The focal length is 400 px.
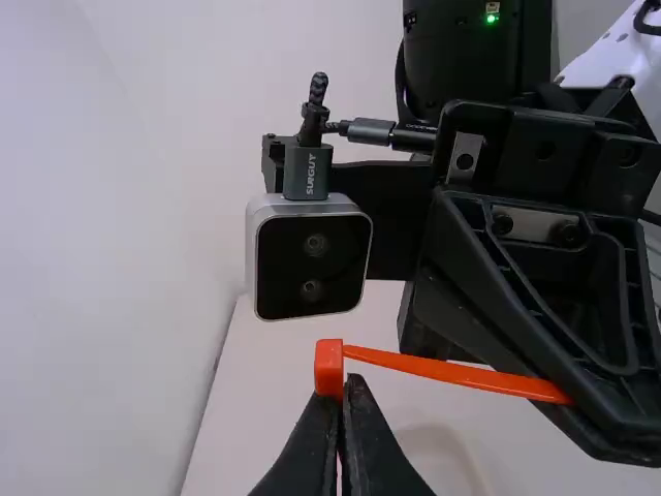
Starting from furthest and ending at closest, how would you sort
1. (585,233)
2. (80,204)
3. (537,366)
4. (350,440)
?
(80,204), (585,233), (537,366), (350,440)

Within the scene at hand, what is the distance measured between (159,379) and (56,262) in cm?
23.1

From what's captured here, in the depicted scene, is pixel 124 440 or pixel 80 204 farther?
pixel 80 204

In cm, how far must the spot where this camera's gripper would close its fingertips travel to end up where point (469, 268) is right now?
5.2

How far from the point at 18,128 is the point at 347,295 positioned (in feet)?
1.93

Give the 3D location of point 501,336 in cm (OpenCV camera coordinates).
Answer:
(4.3, 2.2, 10.6)

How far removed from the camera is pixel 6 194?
475 millimetres

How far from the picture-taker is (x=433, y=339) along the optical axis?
6.21 inches

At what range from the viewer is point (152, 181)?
80.9 centimetres

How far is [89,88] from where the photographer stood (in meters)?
0.70

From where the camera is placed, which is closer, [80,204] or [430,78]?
[430,78]

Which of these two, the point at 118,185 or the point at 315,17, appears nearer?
the point at 118,185

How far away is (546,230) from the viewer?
129 mm

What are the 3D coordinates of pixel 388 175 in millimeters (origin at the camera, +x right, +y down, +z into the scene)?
(19, -29, 154)

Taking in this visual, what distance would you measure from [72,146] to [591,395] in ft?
2.39

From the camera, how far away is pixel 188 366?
715 millimetres

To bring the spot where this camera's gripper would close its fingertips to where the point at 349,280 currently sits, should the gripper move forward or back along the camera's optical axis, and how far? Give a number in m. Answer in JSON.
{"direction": "forward", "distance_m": 0.055}

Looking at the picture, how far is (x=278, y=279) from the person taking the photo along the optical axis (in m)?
0.14

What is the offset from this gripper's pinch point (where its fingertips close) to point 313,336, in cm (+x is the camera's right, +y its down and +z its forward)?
(-5.0, 12.7, 67.9)

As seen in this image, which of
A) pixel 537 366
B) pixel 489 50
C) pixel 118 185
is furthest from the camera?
pixel 118 185

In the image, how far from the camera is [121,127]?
2.499ft

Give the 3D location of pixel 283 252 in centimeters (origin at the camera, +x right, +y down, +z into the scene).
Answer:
(-1.9, 0.0, 13.6)

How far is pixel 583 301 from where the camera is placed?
0.13m

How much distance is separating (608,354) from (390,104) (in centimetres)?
79.4

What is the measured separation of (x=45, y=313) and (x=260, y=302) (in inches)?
18.16

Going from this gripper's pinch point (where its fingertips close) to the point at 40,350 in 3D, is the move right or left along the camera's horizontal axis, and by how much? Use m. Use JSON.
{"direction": "left", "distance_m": 0.335}

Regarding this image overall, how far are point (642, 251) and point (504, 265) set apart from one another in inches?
1.71
